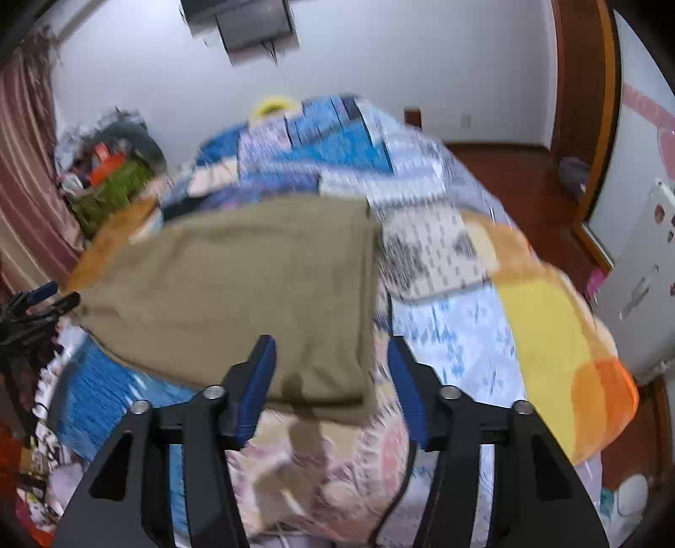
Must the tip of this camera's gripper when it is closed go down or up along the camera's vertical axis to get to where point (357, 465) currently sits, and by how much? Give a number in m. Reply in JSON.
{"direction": "down", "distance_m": 0.073}

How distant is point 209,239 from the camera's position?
0.274 metres

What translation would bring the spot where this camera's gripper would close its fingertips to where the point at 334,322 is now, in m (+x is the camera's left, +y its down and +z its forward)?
(-0.002, -0.005, 0.063)

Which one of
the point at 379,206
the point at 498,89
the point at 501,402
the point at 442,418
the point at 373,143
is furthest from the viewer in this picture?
the point at 498,89

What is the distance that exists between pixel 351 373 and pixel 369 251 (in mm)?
164

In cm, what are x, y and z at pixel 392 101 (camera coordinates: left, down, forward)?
(-39.5, -113.1, 133.9)

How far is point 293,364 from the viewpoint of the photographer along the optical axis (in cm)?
15.8

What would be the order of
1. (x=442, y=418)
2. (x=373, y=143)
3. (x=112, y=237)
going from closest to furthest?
(x=442, y=418)
(x=373, y=143)
(x=112, y=237)

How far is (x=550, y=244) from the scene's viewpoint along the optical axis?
921 mm

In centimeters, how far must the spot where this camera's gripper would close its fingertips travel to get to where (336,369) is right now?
3.1

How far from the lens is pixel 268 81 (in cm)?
119.8

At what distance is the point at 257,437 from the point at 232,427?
3.43 inches

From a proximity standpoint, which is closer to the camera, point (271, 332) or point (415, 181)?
point (271, 332)

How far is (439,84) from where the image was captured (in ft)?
4.011

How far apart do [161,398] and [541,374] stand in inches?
12.45

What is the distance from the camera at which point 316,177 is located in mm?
453

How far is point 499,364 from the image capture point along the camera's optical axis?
0.194 m

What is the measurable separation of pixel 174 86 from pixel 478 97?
202.4 cm

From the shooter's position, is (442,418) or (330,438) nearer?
(442,418)

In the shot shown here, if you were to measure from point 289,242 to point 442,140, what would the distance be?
70.79 inches

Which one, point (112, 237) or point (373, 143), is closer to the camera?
point (373, 143)

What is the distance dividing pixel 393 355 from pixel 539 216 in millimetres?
1499

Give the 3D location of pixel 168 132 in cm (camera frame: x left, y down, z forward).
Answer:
(110.3, -100.8, 132.3)

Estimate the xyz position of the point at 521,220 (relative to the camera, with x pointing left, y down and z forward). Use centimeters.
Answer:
(-99.3, -30.7, 105.6)

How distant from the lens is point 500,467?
50 mm

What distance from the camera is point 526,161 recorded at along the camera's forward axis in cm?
140.9

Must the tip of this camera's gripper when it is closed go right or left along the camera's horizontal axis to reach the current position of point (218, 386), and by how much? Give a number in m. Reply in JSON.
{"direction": "left", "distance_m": 0.037}
